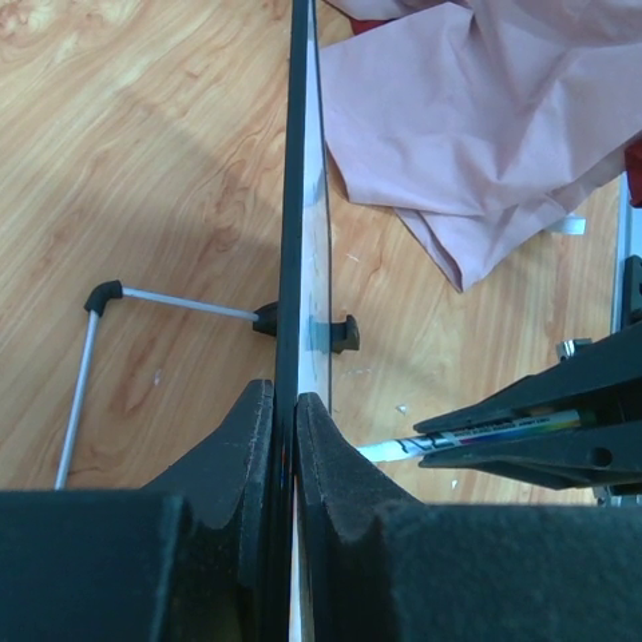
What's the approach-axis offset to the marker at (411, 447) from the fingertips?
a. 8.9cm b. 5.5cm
b. 5.5cm

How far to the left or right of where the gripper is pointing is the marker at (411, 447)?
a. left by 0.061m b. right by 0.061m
b. right by 0.061m

